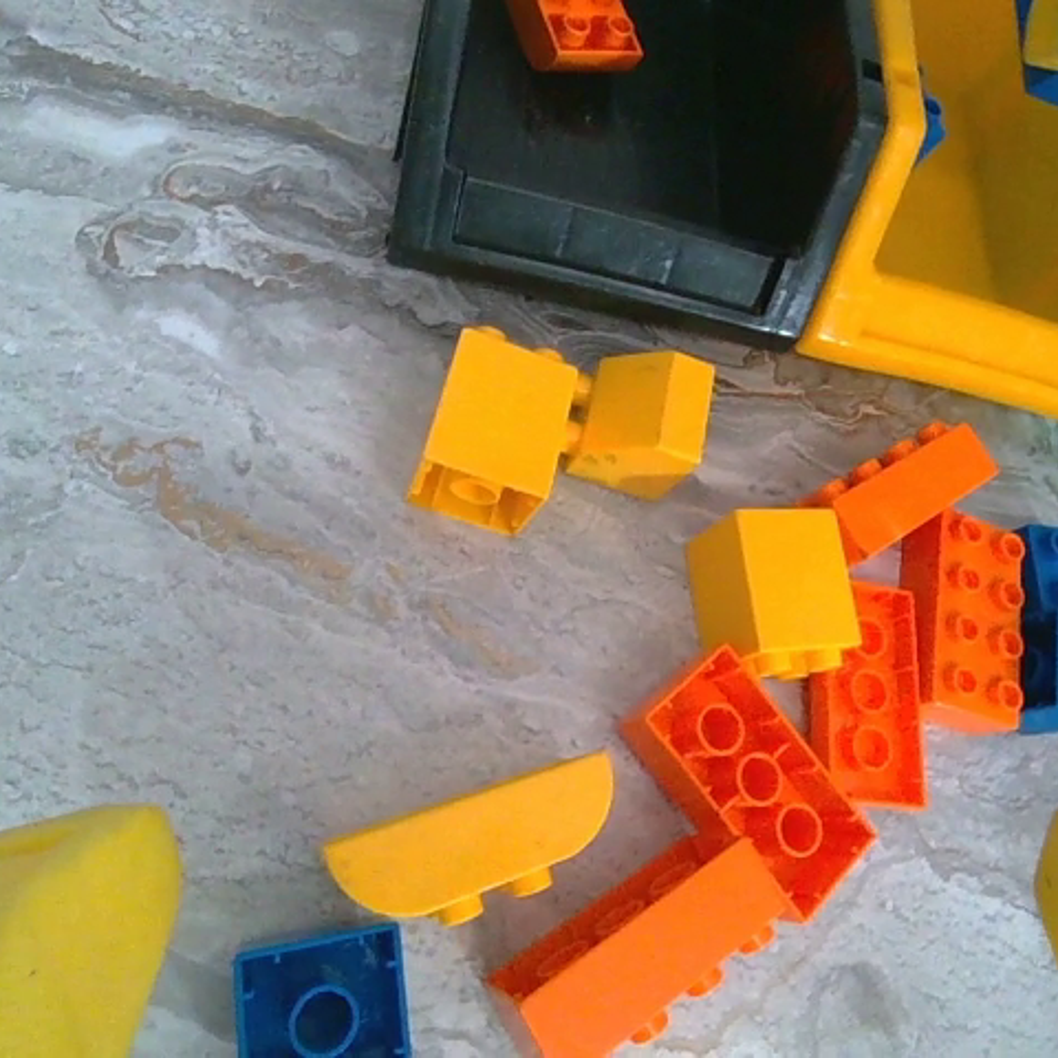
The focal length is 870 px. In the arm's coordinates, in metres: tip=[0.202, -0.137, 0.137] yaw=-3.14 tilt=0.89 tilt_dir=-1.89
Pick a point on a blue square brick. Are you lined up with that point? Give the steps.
Blue square brick: at (329, 1003)
Where the gripper would land if it went straight down: (438, 863)
Offset right in the image ≈ -0.018 m
Offset up in the image ≈ -0.027 m
Image right, in the arm's axes = (cos(yaw), sin(yaw)) = (cos(-3.14), sin(-3.14)) = (-1.000, -0.002)
Image up, in the arm's axes = (-sin(yaw), cos(yaw)) = (0.002, -1.000)
Move = offset right × image right + offset up × image up = -0.018 × (-1.000, -0.002) + (-0.027) × (0.002, -1.000) = (0.018, 0.027) m
Goal = tip + move = (0.202, -0.137) + (0.018, 0.027) = (0.220, -0.110) m
Length of the move = √(0.018² + 0.027²) = 0.032 m
Lined up (within 0.02 m)? 0.032 ≥ 0.02, so no
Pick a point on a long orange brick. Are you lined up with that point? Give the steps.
Long orange brick: at (640, 959)
Where the gripper would land if it went straight down: (438, 863)
Offset right in the image ≈ 0.045 m
Offset up in the image ≈ -0.019 m
Image right, in the arm's axes = (cos(yaw), sin(yaw)) = (cos(-3.14), sin(-3.14)) = (-1.000, -0.002)
Image up, in the arm's axes = (-sin(yaw), cos(yaw)) = (0.002, -1.000)
Move = offset right × image right + offset up × image up = 0.045 × (-1.000, -0.002) + (-0.019) × (0.002, -1.000) = (-0.045, 0.019) m
Goal = tip + move = (0.202, -0.137) + (-0.045, 0.019) = (0.157, -0.118) m
Length of the move = √((-0.045)² + 0.019²) = 0.049 m
Lined up (within 0.02 m)? 0.049 ≥ 0.02, so no
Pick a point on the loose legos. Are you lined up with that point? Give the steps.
Loose legos: at (849, 642)
Where the gripper would land if it went straight down: (438, 863)
Offset right in the image ≈ 0.104 m
Offset up in the image ≈ 0.056 m
Image right, in the arm's axes = (cos(yaw), sin(yaw)) = (cos(-3.14), sin(-3.14)) = (-1.000, -0.002)
Image up, in the arm's axes = (-sin(yaw), cos(yaw)) = (0.002, -1.000)
Move = offset right × image right + offset up × image up = 0.104 × (-1.000, -0.002) + 0.056 × (0.002, -1.000) = (-0.104, -0.056) m
Goal = tip + move = (0.202, -0.137) + (-0.104, -0.056) = (0.098, -0.193) m
Length of the move = √((-0.104)² + (-0.056)²) = 0.118 m
Lined up (within 0.02 m)? 0.118 ≥ 0.02, so no
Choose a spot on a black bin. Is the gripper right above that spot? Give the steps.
Black bin: at (607, 234)
Where the gripper would land if it went straight down: (438, 863)
Offset right in the image ≈ 0.031 m
Offset up in the image ≈ 0.158 m
Image right, in the arm's axes = (cos(yaw), sin(yaw)) = (cos(-3.14), sin(-3.14)) = (-1.000, -0.002)
Image up, in the arm's axes = (-sin(yaw), cos(yaw)) = (0.002, -1.000)
Move = offset right × image right + offset up × image up = 0.031 × (-1.000, -0.002) + 0.158 × (0.002, -1.000) = (-0.031, -0.158) m
Goal = tip + move = (0.202, -0.137) + (-0.031, -0.158) = (0.171, -0.295) m
Length of the move = √((-0.031)² + (-0.158)²) = 0.161 m
Lined up (within 0.02 m)? 0.161 ≥ 0.02, so no
